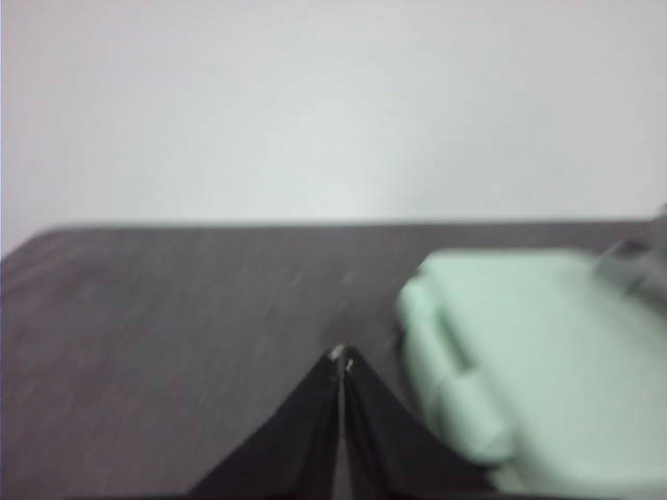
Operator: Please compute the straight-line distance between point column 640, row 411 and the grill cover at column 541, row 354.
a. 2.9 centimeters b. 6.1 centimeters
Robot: b
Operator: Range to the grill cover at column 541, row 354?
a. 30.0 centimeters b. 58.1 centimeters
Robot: a
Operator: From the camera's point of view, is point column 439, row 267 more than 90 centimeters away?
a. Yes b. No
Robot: b
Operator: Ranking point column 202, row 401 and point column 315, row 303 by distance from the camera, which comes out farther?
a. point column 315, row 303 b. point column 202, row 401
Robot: a
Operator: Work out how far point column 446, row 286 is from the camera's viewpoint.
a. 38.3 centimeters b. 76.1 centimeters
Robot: a
